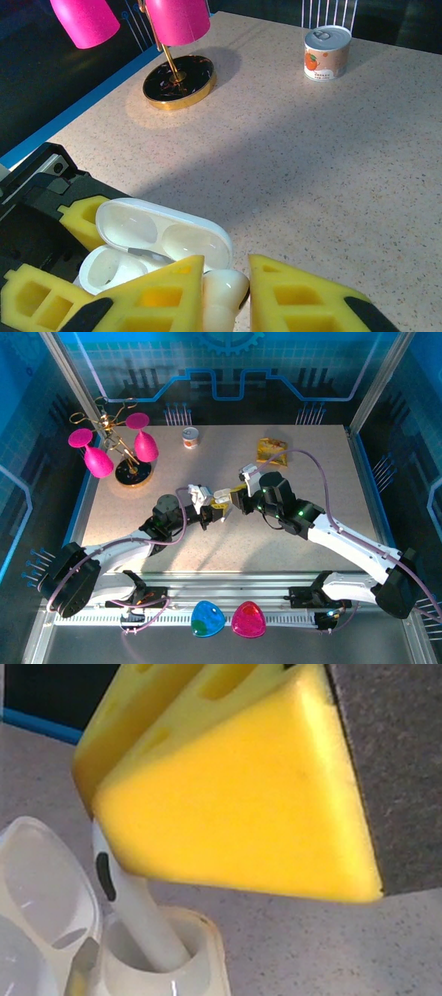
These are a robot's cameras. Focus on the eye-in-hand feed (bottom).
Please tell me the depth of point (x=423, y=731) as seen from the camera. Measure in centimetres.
7.4 centimetres.
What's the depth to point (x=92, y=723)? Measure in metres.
0.105 metres.
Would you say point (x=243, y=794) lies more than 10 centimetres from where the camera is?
Nope.
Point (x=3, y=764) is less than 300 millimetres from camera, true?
Nope.
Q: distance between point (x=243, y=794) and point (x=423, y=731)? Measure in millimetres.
22 millimetres.
